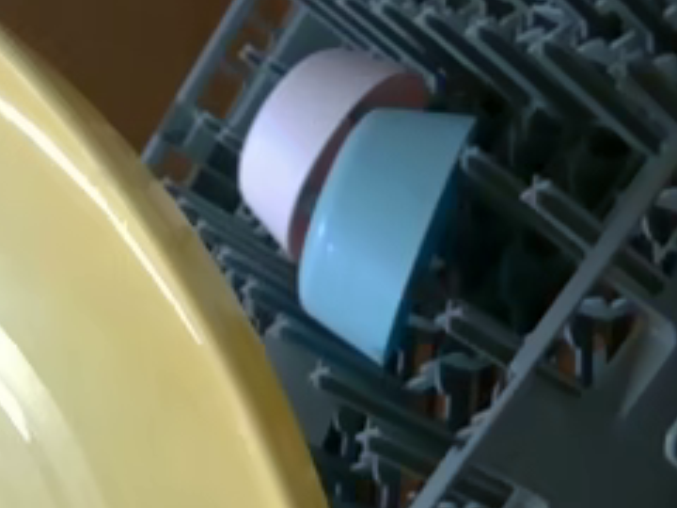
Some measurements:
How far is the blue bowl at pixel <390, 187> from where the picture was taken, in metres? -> 0.369
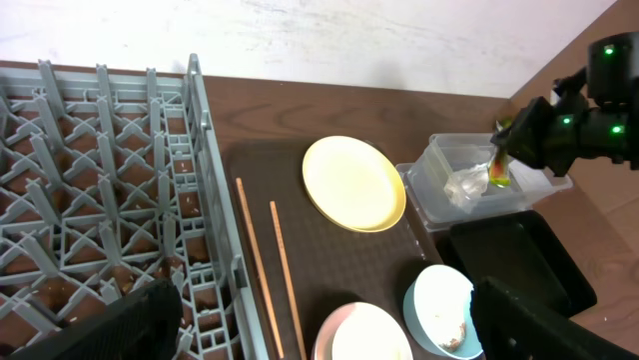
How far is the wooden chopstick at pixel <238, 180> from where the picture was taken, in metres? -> 0.463
